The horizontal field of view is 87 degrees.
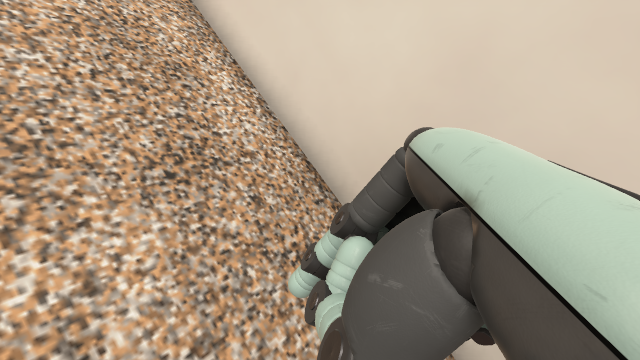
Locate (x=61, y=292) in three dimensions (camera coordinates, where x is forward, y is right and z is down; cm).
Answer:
(22.5, -17.1, 7.5)

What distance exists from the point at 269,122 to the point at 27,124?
26.2 centimetres

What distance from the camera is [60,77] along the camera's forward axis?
320 mm

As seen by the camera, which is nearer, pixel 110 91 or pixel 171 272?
pixel 171 272

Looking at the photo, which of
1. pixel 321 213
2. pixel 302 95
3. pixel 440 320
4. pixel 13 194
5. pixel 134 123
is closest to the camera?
pixel 440 320

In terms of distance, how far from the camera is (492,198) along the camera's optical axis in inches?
2.71

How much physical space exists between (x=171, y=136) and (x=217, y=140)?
5.2cm

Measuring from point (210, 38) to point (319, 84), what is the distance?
0.201 metres

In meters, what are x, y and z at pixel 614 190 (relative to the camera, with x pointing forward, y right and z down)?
(0.064, 0.055, 0.002)

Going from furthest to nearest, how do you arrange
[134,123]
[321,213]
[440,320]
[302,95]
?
[302,95]
[321,213]
[134,123]
[440,320]

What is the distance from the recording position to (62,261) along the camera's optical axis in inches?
9.26

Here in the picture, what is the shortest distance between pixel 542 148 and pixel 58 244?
0.405m

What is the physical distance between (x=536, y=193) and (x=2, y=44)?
1.393 feet

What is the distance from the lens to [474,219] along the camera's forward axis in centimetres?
7.0

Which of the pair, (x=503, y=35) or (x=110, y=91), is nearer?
(x=503, y=35)

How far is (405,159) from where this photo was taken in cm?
11.5

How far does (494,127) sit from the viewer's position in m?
0.333

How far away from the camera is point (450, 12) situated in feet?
1.092

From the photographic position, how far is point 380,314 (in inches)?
3.08

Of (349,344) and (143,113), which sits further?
(143,113)

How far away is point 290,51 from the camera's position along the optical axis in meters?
0.455

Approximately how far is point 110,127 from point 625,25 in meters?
0.445

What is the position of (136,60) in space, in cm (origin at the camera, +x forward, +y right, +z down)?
(39.3, -21.3, -13.8)
